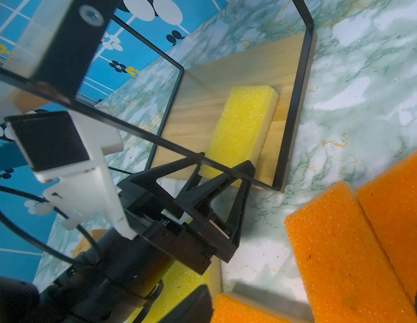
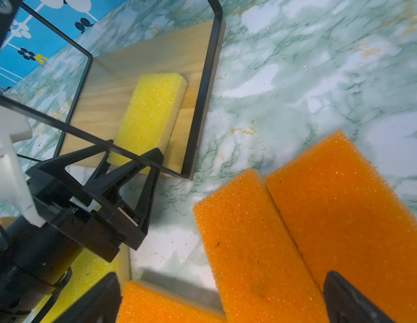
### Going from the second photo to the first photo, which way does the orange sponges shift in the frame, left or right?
right

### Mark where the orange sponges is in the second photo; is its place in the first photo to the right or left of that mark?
right

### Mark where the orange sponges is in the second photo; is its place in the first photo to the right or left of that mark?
right

